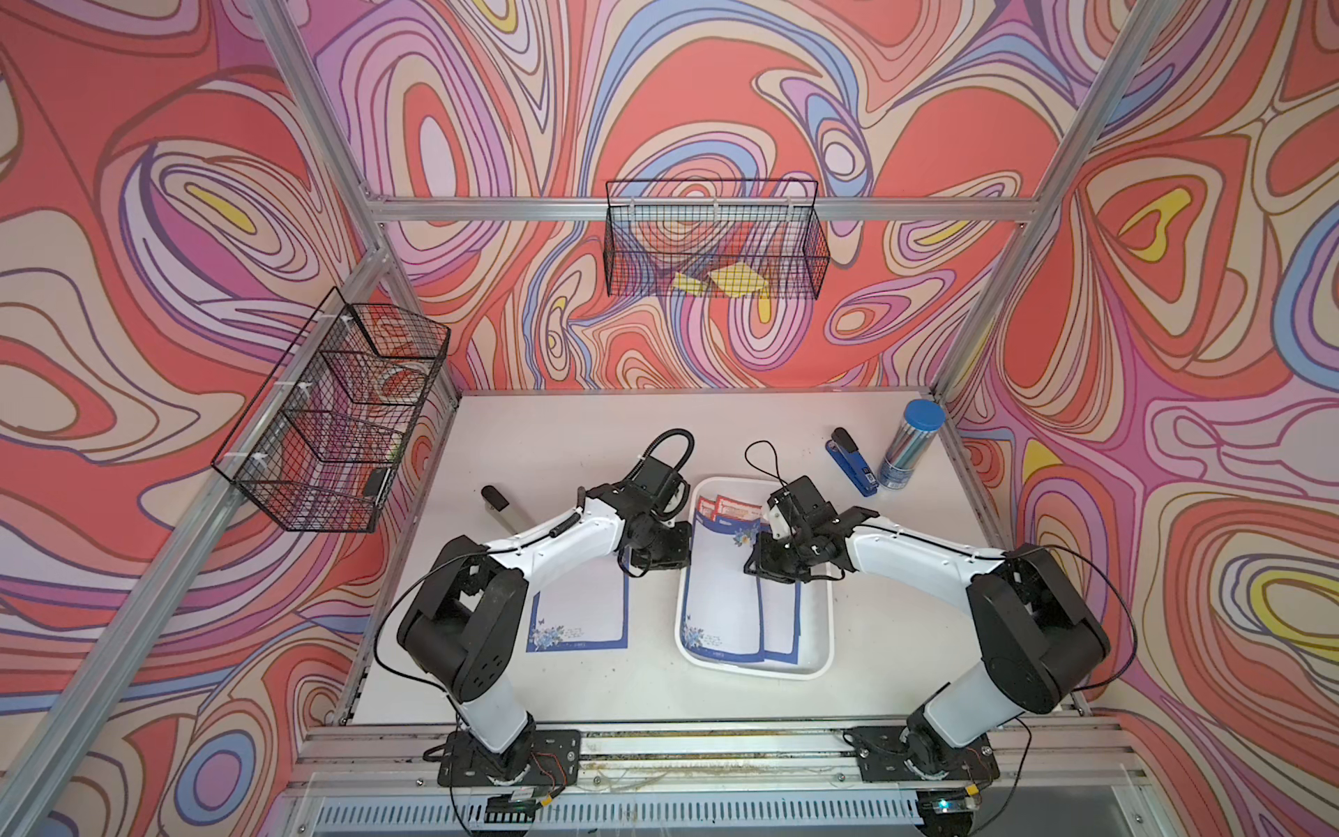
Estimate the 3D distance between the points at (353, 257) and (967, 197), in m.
1.100
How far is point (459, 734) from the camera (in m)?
0.761
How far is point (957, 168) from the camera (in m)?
0.895
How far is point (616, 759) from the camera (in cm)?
75.8
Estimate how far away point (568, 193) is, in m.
0.919
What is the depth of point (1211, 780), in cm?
64.4
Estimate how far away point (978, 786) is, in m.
0.723
